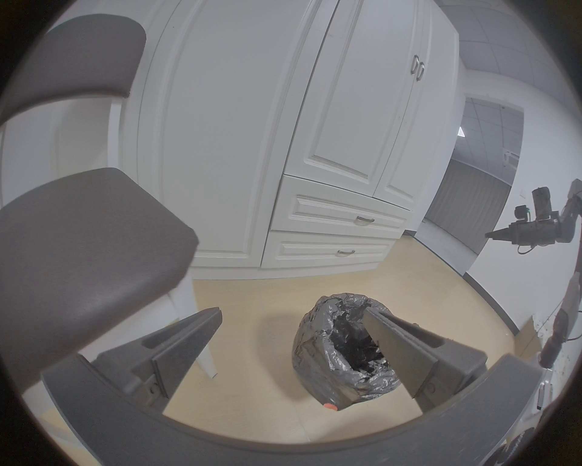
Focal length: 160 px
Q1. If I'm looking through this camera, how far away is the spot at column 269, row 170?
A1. 41.8 cm

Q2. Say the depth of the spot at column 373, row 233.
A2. 71.6 cm

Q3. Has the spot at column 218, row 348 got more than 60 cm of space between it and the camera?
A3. no

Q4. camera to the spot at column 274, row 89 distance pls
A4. 30.1 cm

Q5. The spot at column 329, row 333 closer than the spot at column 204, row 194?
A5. yes

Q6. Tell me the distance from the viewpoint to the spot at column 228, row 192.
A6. 41.3 cm

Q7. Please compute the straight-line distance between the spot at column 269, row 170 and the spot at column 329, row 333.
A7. 42.4 cm

